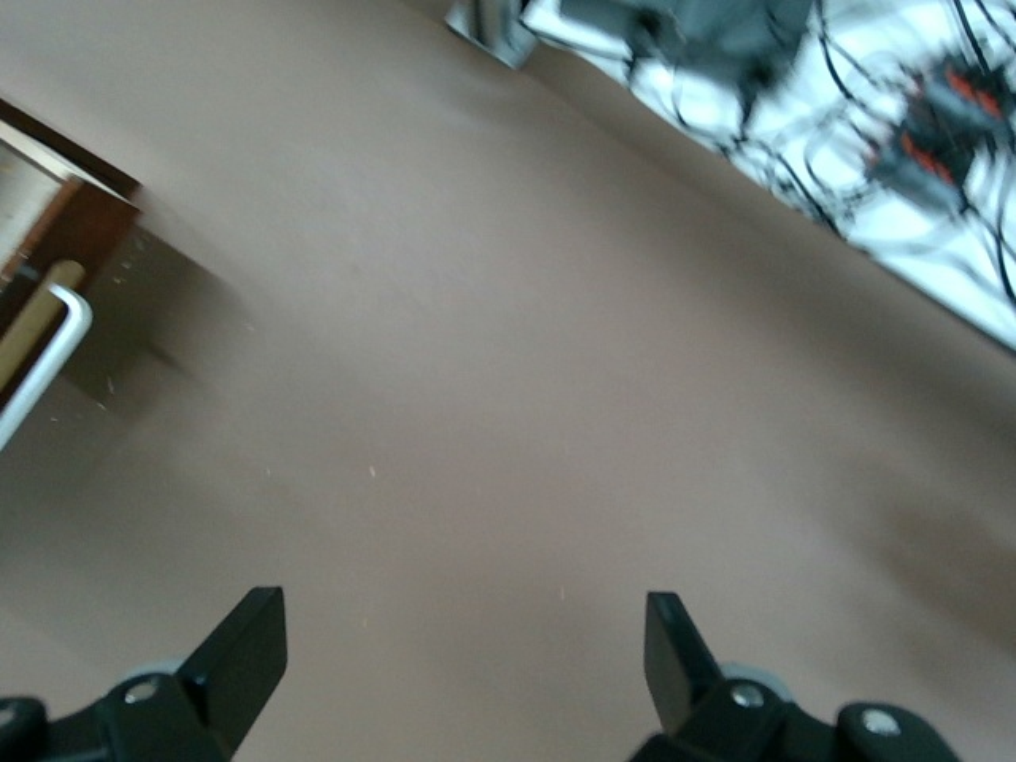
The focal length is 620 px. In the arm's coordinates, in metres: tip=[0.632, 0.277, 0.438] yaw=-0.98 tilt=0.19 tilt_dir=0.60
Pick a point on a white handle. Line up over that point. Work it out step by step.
White handle: pixel (75, 324)
Going straight down, the gripper lands at: (498, 476)
Offset right in the picture ~ -0.314 m
Offset up in the picture ~ 0.129 m
Picture right, in the arm's axes = (cos(yaw), sin(yaw)) = (cos(-0.98), sin(-0.98)) = (0.557, -0.830)
Picture up, in the arm's axes = (-sin(yaw), cos(yaw)) = (0.830, 0.557)
Move = offset right * picture right + offset up * picture up = -0.314 * (0.557, -0.830) + 0.129 * (0.830, 0.557) = (-0.068, 0.332) m
New position = tip + move = (0.632, 0.277) + (-0.068, 0.332) = (0.564, 0.609) m
Distance to move = sqrt((-0.068)**2 + 0.332**2) = 0.339 m
Lined up to begin with (within 0.02 m)? 0.339 >= 0.02, so no
